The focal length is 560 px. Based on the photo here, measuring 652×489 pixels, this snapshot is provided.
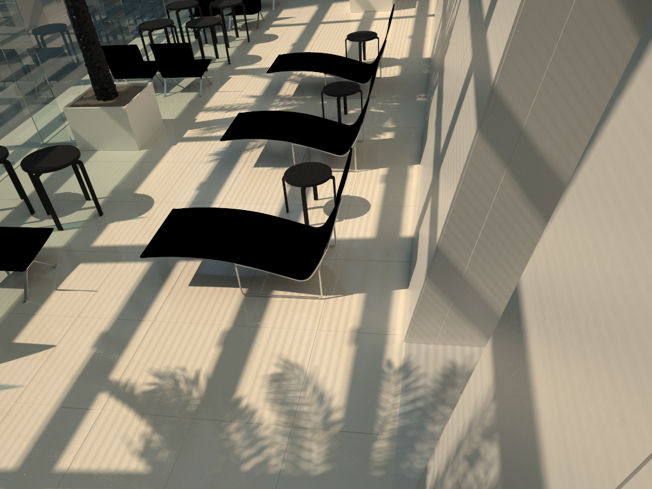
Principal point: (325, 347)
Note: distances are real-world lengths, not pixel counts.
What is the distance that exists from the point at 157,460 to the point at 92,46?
21.5 feet

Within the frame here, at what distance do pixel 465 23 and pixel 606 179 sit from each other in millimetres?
5157

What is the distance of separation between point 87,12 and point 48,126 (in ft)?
6.03

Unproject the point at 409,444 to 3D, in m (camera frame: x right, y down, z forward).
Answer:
(0.63, 0.72, 4.18)

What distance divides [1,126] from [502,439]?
8773mm

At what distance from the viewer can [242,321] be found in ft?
17.5

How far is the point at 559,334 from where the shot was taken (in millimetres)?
1508

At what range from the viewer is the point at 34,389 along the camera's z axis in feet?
16.1

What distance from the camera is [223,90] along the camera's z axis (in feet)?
32.8

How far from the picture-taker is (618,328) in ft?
3.93

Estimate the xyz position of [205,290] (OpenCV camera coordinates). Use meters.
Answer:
(-1.24, -0.59, 5.74)

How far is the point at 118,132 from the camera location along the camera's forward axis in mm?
8236

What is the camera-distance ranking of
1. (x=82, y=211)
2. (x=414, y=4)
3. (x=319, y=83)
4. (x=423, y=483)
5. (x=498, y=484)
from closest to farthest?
(x=498, y=484), (x=423, y=483), (x=82, y=211), (x=319, y=83), (x=414, y=4)

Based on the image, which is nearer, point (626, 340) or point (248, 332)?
point (626, 340)

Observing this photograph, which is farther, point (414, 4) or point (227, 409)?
point (414, 4)

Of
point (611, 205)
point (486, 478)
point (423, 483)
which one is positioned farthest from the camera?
point (423, 483)

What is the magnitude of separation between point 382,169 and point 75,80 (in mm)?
5895

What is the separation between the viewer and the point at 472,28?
492cm

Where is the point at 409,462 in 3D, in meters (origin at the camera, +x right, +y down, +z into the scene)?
(0.61, 0.84, 4.06)

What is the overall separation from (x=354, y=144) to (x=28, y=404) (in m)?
4.86

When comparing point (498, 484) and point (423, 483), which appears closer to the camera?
point (498, 484)

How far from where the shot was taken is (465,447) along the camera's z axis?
220cm

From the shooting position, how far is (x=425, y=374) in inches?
184
